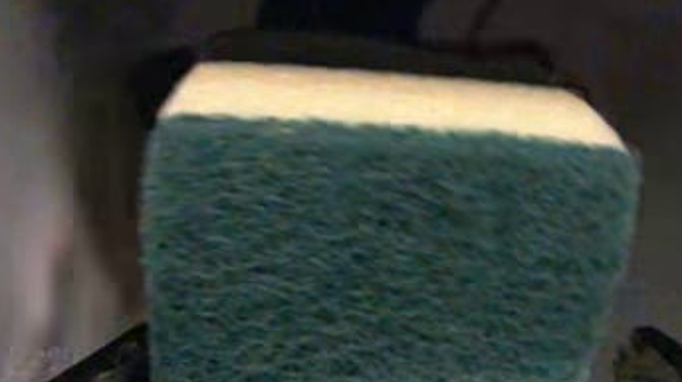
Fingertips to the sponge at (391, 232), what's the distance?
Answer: ~2.9 cm
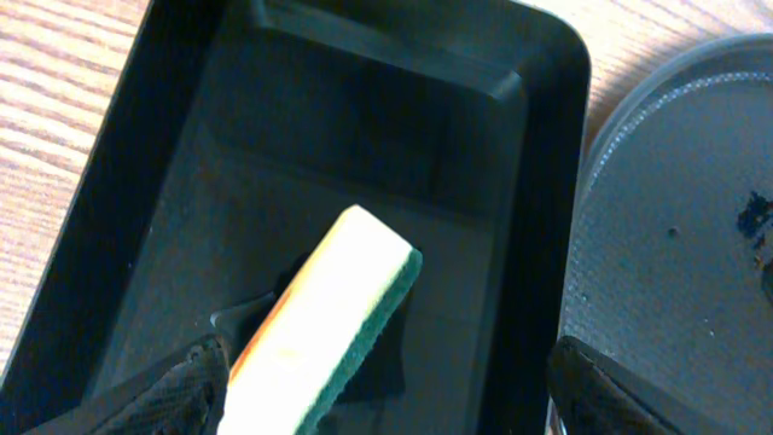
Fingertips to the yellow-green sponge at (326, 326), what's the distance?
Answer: ~4.1 cm
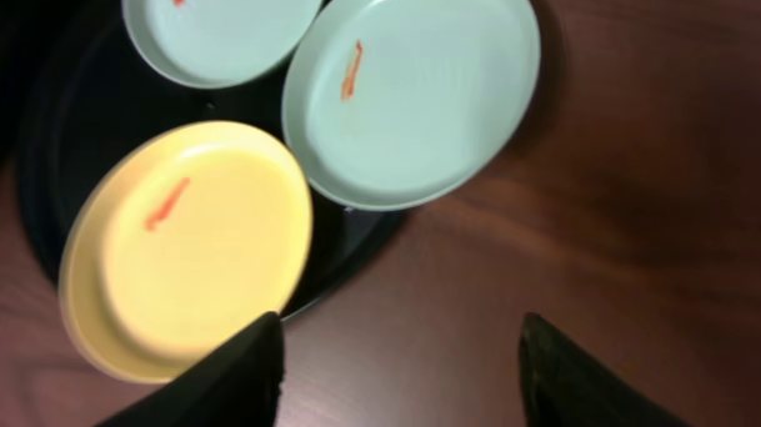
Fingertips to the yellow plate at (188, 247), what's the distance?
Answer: ~25.8 cm
